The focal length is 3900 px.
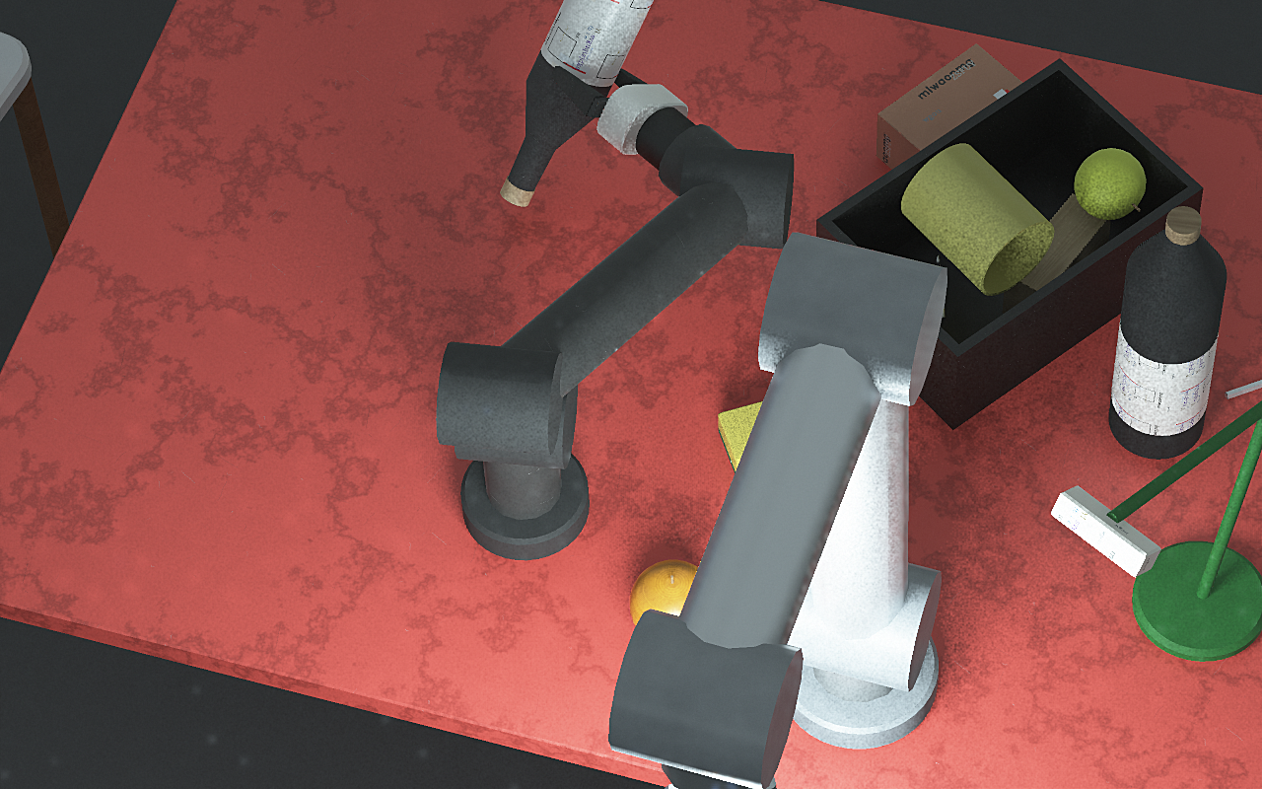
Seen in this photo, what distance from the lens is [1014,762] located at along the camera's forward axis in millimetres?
3421

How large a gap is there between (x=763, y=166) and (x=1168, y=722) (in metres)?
0.620

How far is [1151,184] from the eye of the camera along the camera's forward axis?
367.4 cm

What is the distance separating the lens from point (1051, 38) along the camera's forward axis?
488.4cm

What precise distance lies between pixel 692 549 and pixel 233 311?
0.517 m

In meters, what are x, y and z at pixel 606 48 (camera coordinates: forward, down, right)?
(3.645, -0.323, -0.023)

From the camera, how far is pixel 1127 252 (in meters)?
3.603

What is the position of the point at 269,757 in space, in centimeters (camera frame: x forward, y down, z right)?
(434.9, 40.6, -40.3)

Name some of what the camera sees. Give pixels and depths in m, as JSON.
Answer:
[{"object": "mug", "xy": [977, 219], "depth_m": 3.550}]

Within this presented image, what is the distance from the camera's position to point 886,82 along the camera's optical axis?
12.630ft

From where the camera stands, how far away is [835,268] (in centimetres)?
289.4

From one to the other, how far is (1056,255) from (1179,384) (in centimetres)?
21.5

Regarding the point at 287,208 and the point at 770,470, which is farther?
the point at 287,208

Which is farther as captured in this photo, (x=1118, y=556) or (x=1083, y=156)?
(x=1083, y=156)

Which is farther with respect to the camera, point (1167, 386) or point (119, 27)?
point (119, 27)

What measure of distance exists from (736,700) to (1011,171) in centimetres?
109.6

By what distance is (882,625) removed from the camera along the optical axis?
3312 millimetres

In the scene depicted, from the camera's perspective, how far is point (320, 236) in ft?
12.361
